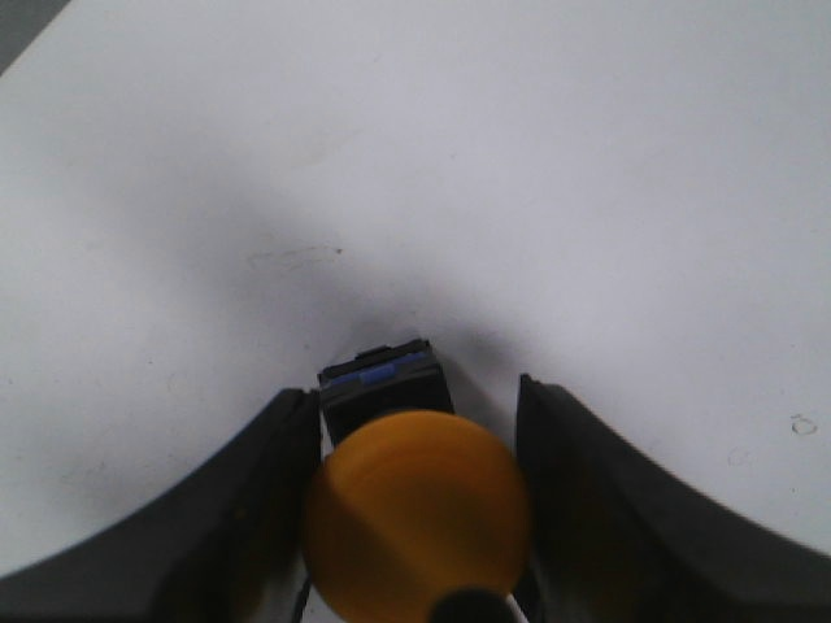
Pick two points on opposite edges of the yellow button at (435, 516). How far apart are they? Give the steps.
Real span: about 3.7 cm
Edge pixels: (305, 516), (530, 516)
Span in pixels = 530 - 305 = 225 px
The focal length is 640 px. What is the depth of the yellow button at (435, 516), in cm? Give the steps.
Depth = focal length * real span / span in pixels = 640 * 3.7 / 225 = 10.5 cm
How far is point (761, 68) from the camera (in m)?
0.188
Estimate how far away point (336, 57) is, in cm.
17.0
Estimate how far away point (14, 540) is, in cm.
16.5
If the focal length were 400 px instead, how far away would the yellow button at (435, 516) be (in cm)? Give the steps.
Depth = focal length * real span / span in pixels = 400 * 3.7 / 225 = 6.6 cm
